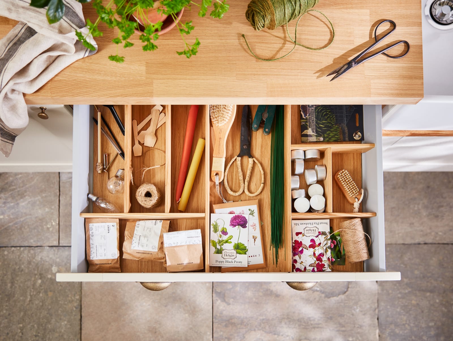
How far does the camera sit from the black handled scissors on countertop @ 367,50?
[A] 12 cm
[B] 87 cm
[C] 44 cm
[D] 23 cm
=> B
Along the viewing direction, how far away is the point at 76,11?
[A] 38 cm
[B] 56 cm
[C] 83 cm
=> C
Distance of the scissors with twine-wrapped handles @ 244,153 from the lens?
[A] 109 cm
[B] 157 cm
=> A
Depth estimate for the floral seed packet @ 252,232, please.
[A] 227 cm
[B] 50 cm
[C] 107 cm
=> C
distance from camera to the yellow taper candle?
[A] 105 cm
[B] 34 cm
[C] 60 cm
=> A
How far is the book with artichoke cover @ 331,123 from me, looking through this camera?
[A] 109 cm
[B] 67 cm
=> A
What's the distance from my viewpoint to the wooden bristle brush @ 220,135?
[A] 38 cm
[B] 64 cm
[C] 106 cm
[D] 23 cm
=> C
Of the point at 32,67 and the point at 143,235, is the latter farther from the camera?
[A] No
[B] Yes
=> B
